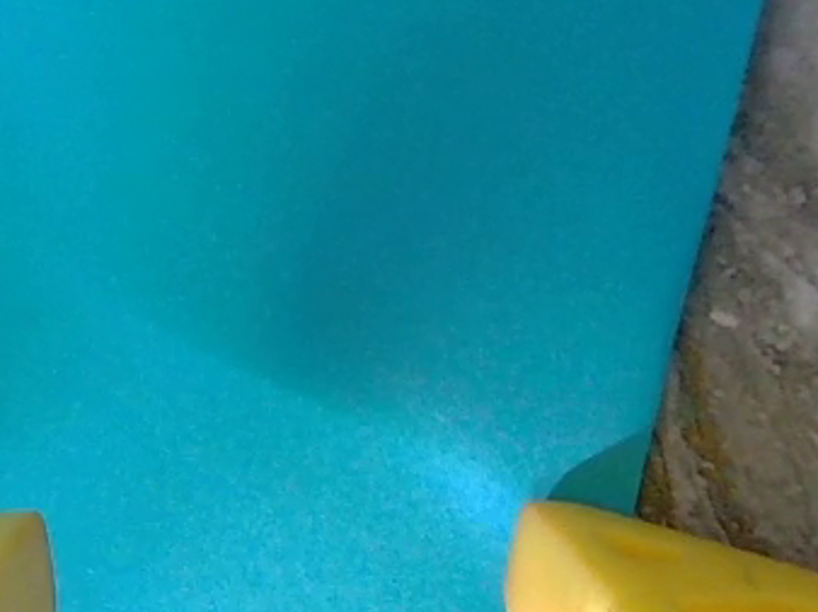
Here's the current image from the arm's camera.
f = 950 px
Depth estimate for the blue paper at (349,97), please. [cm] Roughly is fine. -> 9
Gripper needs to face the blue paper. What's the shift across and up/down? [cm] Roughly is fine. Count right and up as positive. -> (1, 4)
